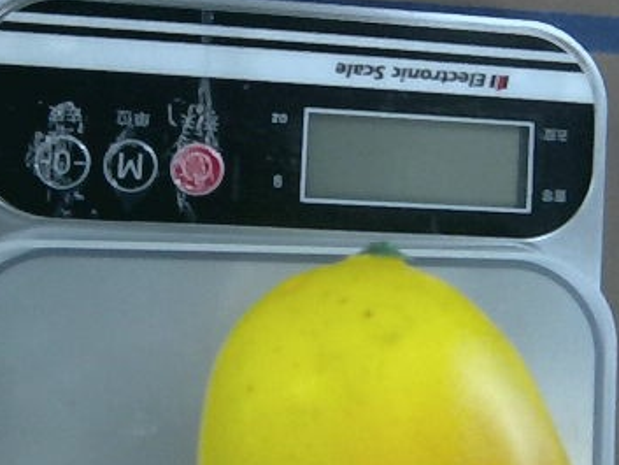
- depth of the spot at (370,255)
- 16.2cm
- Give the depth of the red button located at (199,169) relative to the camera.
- 17.8cm
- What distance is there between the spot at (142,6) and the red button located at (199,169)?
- 3.8cm
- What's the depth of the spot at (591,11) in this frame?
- 20.7cm
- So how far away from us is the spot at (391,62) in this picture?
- 18.2cm
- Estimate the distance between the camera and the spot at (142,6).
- 17.6cm
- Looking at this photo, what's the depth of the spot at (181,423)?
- 17.0cm
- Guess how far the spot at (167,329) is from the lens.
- 16.9cm
